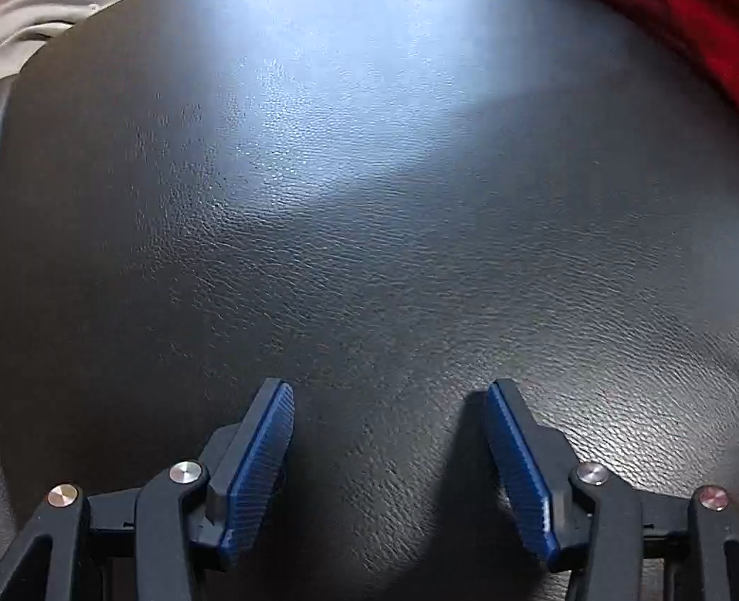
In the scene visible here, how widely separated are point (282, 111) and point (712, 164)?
229 mm

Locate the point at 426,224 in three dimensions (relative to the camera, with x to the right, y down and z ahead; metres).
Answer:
(0.022, -0.029, 0.164)

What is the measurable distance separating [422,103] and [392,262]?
9.0cm

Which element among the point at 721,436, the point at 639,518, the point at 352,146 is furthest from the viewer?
the point at 352,146

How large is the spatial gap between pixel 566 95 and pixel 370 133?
4.29 inches

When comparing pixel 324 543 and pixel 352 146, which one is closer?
pixel 324 543

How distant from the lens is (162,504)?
0.233 ft

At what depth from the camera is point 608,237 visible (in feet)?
0.517

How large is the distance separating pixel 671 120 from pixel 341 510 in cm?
25.0

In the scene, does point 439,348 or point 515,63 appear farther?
point 515,63

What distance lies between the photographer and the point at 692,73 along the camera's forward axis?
0.680 ft

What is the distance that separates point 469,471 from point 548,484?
0.049 meters

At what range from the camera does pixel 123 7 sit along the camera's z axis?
0.949 feet

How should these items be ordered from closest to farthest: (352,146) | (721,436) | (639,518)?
(639,518) < (721,436) < (352,146)

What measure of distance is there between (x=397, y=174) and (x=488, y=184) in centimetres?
3.8

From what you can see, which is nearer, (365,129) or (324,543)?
(324,543)

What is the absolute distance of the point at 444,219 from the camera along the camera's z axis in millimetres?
165

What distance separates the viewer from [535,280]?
5.98 inches

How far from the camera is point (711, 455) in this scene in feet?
0.378

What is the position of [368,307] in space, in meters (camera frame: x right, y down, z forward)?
(0.000, 0.002, 0.150)

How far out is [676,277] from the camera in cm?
14.8

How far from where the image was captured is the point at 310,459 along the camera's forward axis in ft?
0.424

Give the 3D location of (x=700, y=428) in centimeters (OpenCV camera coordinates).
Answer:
(11.9, 4.9, 12.1)
